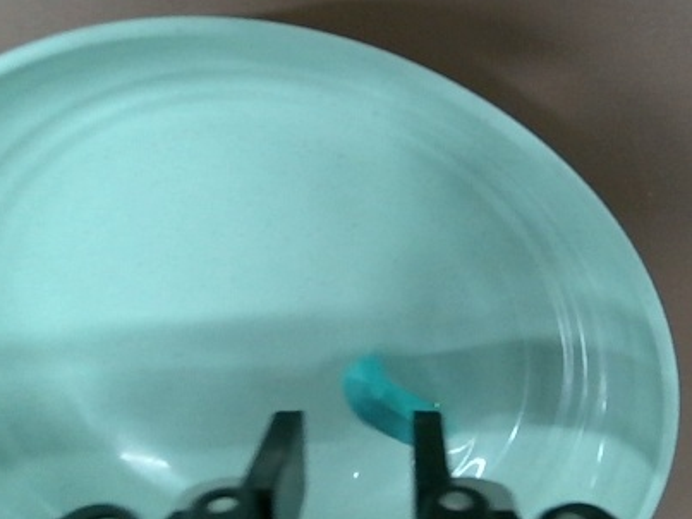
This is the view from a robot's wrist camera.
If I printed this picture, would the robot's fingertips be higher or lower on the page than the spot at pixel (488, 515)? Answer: Higher.
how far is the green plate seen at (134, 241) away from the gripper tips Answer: ~74 mm.
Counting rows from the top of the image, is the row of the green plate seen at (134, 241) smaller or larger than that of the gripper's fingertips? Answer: Smaller.
